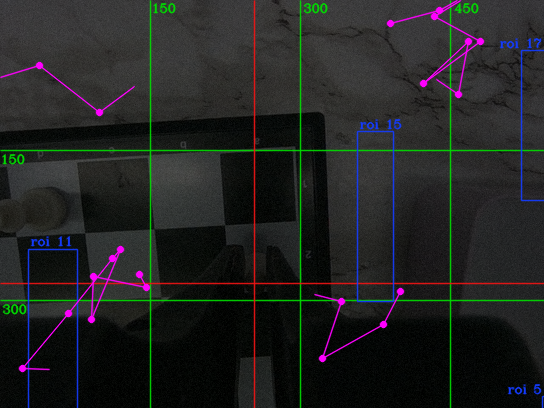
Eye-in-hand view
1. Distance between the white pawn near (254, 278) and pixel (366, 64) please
I'd say 4 in.
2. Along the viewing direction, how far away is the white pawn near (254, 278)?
The white pawn near (254, 278) sits about 6 in away.
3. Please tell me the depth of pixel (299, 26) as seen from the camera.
I'd estimate 7 in.
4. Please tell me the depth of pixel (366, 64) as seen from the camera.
The depth is 7 in.
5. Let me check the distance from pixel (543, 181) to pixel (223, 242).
About 6 in.
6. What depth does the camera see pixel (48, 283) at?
It's 7 in away.
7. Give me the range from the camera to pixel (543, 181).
7 in or so.
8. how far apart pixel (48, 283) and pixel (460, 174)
~8 in
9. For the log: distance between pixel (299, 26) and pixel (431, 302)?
That's roughly 5 in.
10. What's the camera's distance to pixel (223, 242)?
I'd say 7 in.
